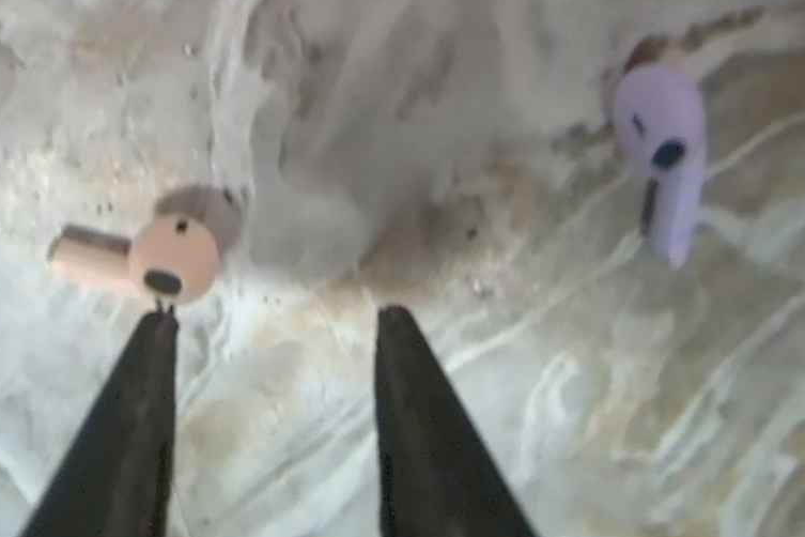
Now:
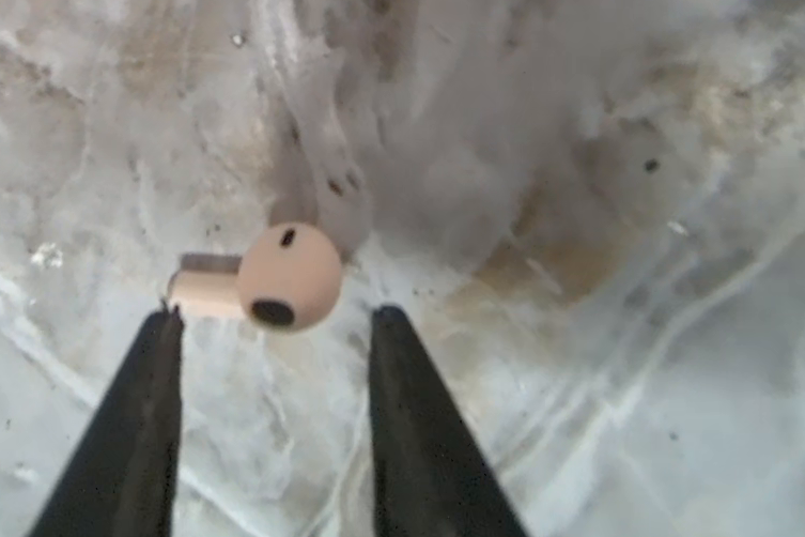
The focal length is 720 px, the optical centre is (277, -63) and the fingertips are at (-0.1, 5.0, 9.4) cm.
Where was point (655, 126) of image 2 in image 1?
[482, 205]
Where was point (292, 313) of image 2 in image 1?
[180, 286]
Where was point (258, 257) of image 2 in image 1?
[152, 239]
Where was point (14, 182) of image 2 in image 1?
out of view
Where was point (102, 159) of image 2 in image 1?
[20, 119]
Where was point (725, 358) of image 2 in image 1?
[482, 394]
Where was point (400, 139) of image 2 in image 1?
[294, 168]
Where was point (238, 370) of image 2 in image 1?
[81, 343]
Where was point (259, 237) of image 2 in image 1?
[151, 223]
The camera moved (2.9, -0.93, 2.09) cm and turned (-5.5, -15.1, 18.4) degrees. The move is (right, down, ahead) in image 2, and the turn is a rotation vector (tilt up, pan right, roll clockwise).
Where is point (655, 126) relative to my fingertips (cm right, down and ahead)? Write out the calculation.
Match in image 1: (482, 205)
Lens distortion: small
Corrected for the turn = (482, 205) rotated by (5.5, 15.1, -18.4) degrees = (772, 42)
Disparity in x = 772 - 655 = 117 px
Pixels from centre = 772 - 277 = 495 px
Depth = (focal length · move right - pixels from centre · move ahead) / disparity = (720 · 2.9 - 495 · 2.09) / 117 = (2088 - 1034.55) / 117 = 1053.45 / 117 = 9.0 cm
Right of the camera ≈ 4.8 cm
Down from the camera ≈ 2.2 cm
From the fingertips = (right, down, depth) - fingertips = (4.8, 2.2, 9.0) - (-0.1, 5.0, 9.4) = (4.9, -2.8, -0.4) cm
Between the fingers? no
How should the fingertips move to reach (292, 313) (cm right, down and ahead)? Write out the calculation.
Match in image 1: (180, 286)
Lens distortion: small
Corrected for the turn = (180, 286) rotated by (5.5, 15.1, -18.4) degrees = (470, 193)
Disparity in x = 470 - 292 = 178 px
Pixels from centre = 470 - 277 = 193 px
Depth = (focal length · move right - pixels from centre · move ahead) / disparity = (720 · 2.9 - 193 · 2.09) / 178 = (2088 - 403.37) / 178 = 1684.63 / 178 = 9.5 cm
Right of the camera ≈ 0.2 cm
Down from the camera ≈ 4.6 cm
From the fingertips = (right, down, depth) - fingertips = (0.2, 4.6, 9.5) - (-0.1, 5.0, 9.4) = (0.3, -0.4, 0.1) cm
Between the fingers? yes
